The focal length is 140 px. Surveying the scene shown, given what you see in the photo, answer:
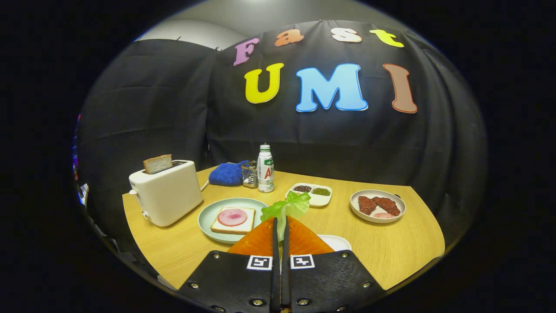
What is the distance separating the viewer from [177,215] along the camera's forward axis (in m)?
0.290

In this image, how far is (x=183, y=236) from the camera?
0.778 ft

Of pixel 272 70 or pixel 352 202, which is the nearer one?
pixel 352 202

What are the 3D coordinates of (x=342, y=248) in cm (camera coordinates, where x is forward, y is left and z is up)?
(22.8, -12.8, -21.0)

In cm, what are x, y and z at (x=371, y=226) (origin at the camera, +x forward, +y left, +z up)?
(30.2, -24.9, -20.6)

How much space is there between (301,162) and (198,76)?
1212mm

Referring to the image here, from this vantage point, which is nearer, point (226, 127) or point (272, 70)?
point (272, 70)

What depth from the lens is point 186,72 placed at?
29.06 inches

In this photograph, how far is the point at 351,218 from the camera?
1.174 ft

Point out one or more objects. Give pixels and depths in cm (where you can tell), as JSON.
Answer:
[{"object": "white two-slot toaster", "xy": [167, 195], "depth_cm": 26.9}, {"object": "small white divided dish", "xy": [310, 193]}, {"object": "pale green round plate", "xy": [207, 217], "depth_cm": 32.1}, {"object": "blue cloth", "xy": [226, 174], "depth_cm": 58.1}, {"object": "white plastic bottle", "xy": [265, 168], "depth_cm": 52.7}]

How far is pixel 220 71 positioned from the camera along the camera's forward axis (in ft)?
2.993

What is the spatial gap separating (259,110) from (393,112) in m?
0.738

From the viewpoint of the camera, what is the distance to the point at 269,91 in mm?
752

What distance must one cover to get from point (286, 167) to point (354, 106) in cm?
50.3

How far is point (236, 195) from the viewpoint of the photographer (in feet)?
1.638

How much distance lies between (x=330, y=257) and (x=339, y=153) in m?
0.624

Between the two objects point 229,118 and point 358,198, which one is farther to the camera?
point 229,118

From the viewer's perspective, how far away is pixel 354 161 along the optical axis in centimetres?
60.4
